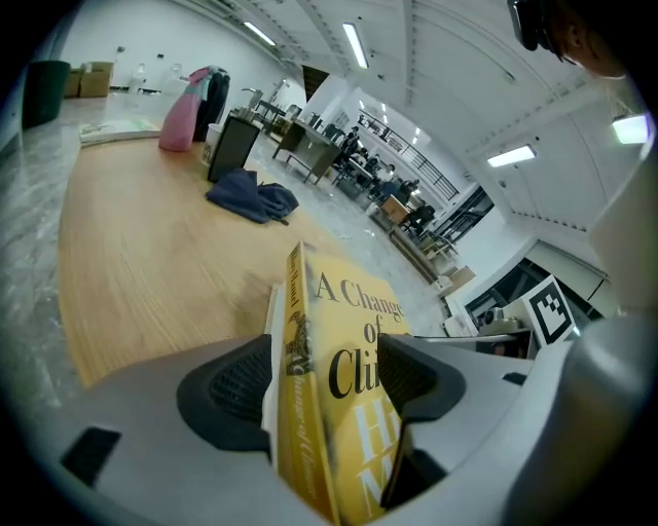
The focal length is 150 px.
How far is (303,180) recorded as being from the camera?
91.65 inches

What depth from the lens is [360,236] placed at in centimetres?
217.8

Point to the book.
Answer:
(351, 318)

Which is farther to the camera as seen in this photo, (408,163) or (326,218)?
(408,163)

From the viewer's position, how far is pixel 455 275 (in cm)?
336.9

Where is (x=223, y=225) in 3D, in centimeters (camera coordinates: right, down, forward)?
(-15.8, -5.2, 20.9)

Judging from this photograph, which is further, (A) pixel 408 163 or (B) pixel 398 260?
(A) pixel 408 163

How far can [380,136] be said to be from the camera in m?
4.02

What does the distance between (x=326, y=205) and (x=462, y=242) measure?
14.944 ft

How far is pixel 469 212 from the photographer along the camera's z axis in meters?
4.24

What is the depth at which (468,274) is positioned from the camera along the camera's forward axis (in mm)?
3077

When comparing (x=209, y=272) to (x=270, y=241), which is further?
(x=270, y=241)

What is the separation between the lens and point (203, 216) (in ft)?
0.64

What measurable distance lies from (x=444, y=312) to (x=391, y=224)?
2455 mm

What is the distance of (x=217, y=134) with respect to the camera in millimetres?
226

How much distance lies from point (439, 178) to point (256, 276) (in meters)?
6.09

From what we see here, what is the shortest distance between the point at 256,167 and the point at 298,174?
2.33 m

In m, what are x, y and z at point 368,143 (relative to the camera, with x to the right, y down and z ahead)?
(1.334, -3.777, 4.242)
